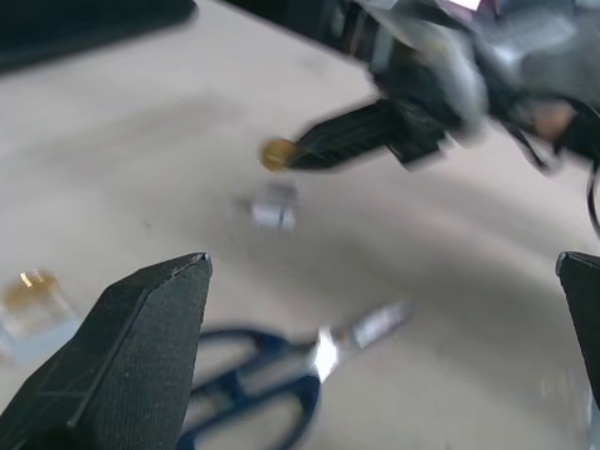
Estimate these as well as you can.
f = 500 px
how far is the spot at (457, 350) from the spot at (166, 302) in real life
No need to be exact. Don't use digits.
Two hundred fifty-one millimetres.
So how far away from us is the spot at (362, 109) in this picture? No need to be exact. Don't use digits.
Three hundred twenty-nine millimetres.
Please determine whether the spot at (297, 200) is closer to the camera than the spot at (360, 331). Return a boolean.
False
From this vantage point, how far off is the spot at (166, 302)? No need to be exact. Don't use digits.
Eighty-one millimetres.
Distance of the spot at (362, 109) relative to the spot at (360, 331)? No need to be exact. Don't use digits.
One hundred forty-six millimetres.
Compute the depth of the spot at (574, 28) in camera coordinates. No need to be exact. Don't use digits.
Two hundred eighty-five millimetres.
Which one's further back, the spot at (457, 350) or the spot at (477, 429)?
The spot at (457, 350).
